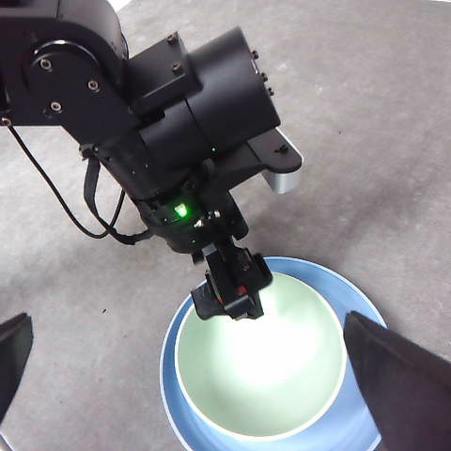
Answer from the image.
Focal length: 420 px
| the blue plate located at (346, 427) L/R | right |
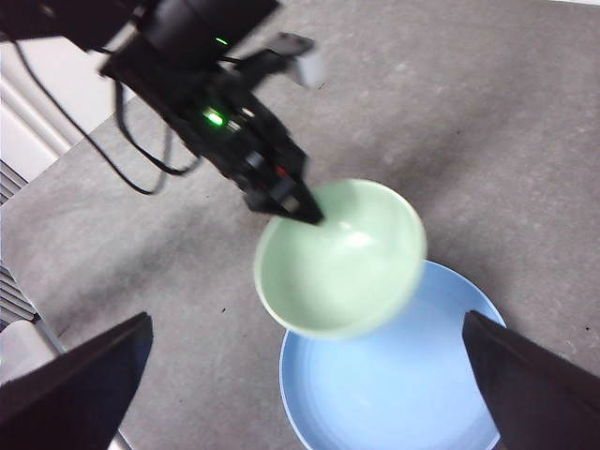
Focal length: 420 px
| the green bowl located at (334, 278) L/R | right |
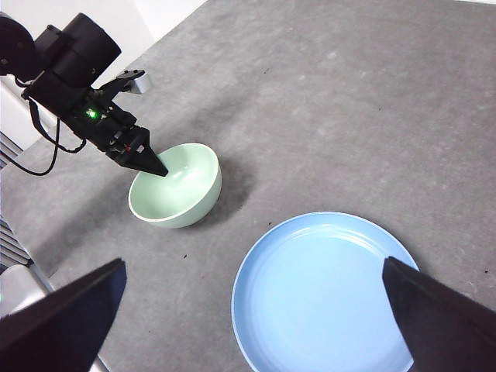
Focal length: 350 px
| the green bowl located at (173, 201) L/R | left |
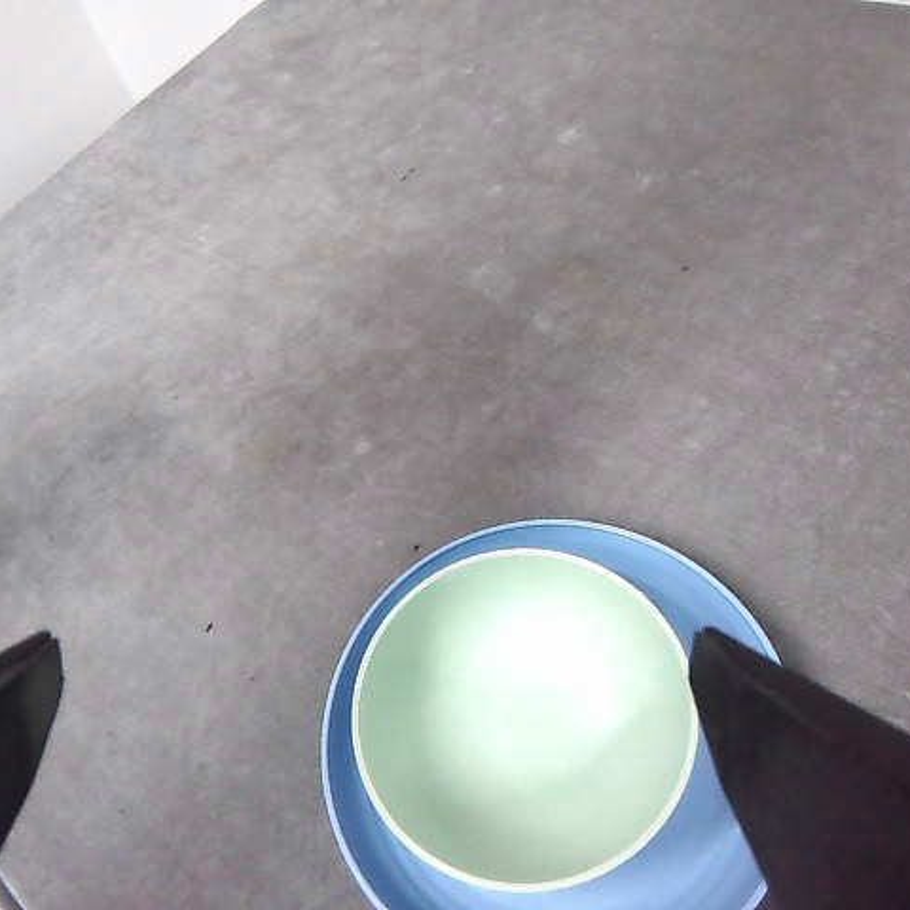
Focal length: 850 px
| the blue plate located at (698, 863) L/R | right |
